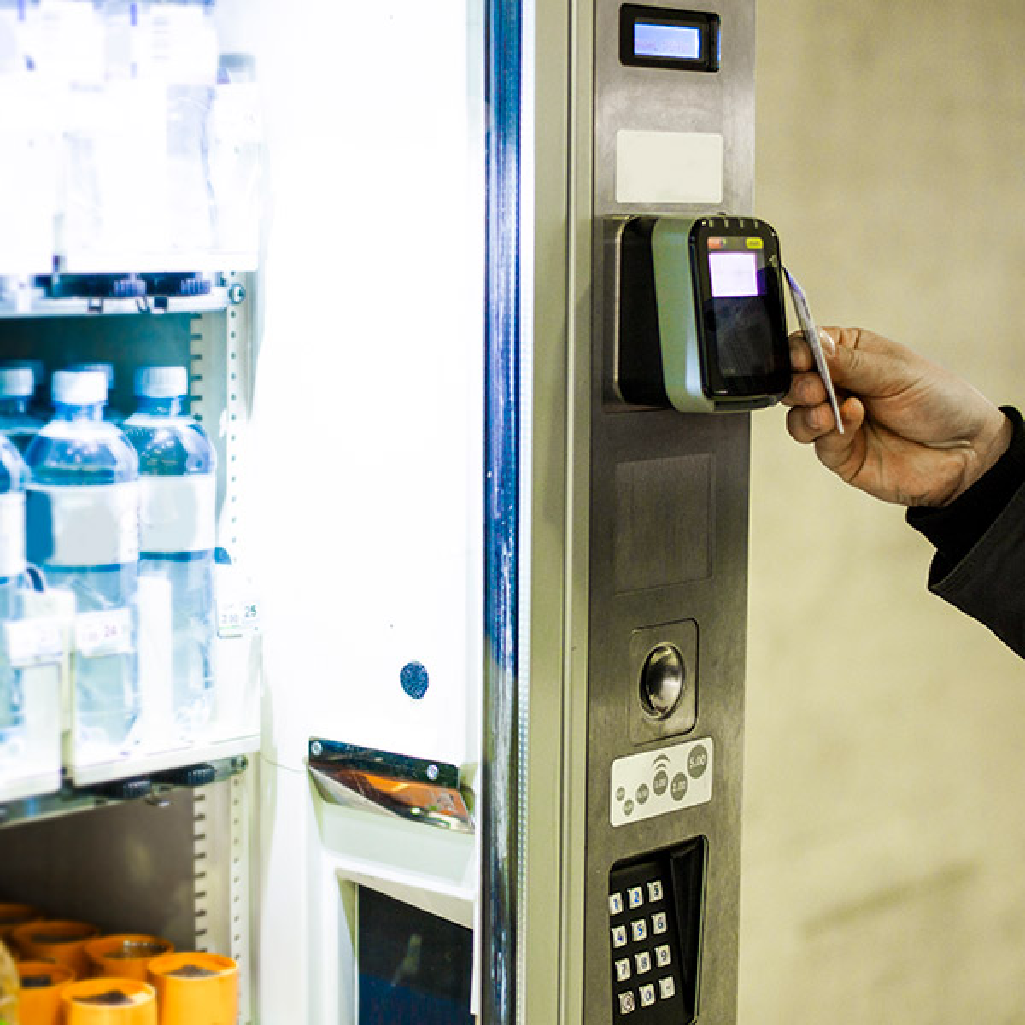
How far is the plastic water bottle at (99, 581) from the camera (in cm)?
159.0
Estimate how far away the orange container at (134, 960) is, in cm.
162.7
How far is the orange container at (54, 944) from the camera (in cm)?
158.5
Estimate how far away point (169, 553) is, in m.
1.668
